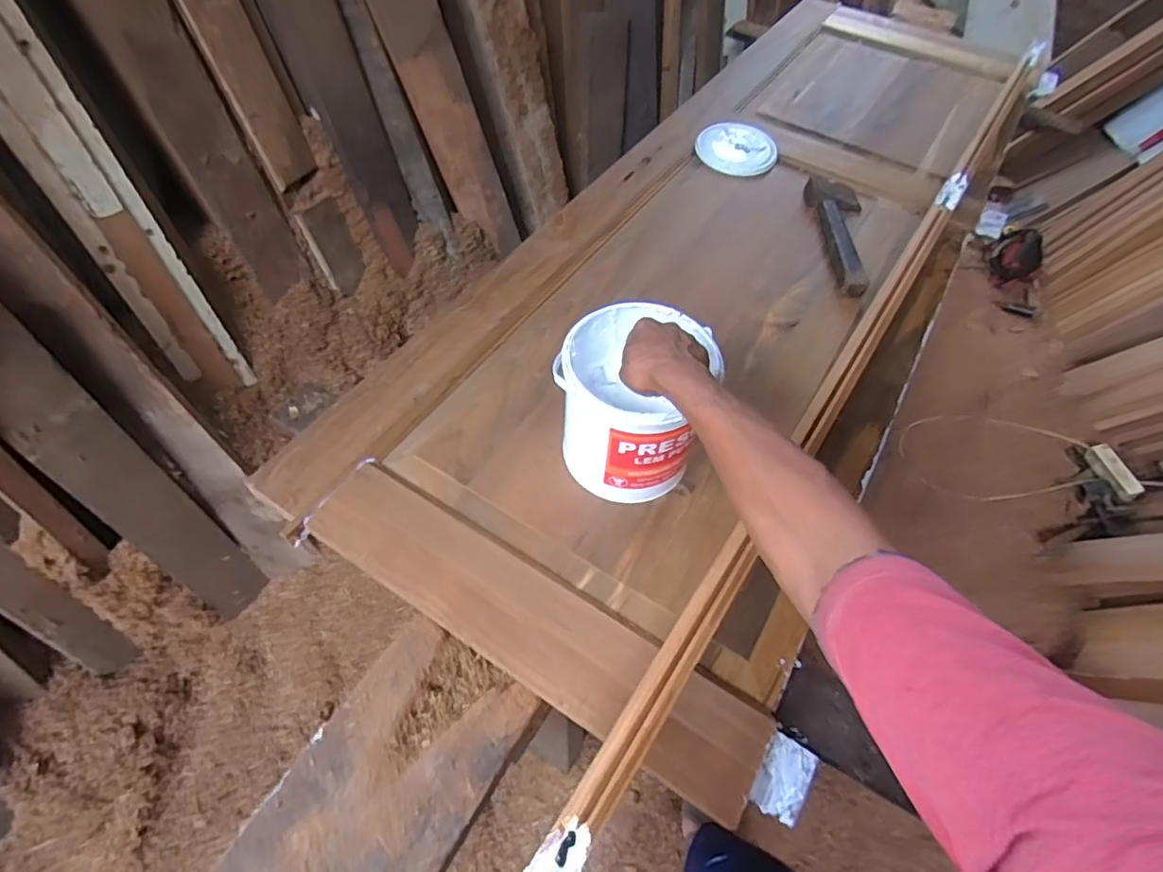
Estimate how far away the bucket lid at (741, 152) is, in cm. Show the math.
Opposite edges: (696, 138), (777, 161)
Physical size ~ 18.1 cm
Size in the image = sqrt((777 - 696)**2 + (161 - 138)**2) = 84 px
Focal length ~ 580 px
Depth = focal length * physical size / size in the image = 580 * 18.1 / 84 = 125.0 cm
